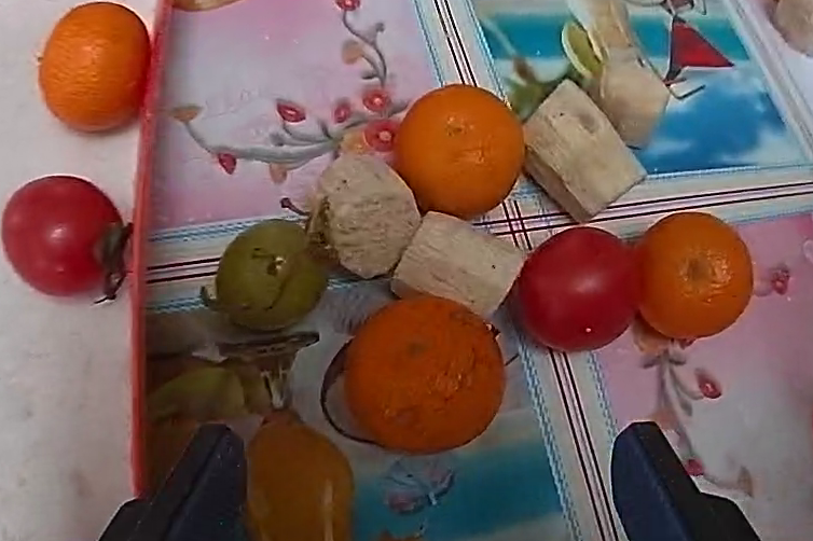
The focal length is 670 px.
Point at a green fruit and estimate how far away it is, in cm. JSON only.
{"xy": [270, 273], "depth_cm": 14.8}
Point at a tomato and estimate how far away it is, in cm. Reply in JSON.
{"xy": [63, 235], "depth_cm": 13.5}
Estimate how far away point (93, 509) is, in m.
0.133
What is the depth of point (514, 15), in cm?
23.2
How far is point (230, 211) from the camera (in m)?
0.178
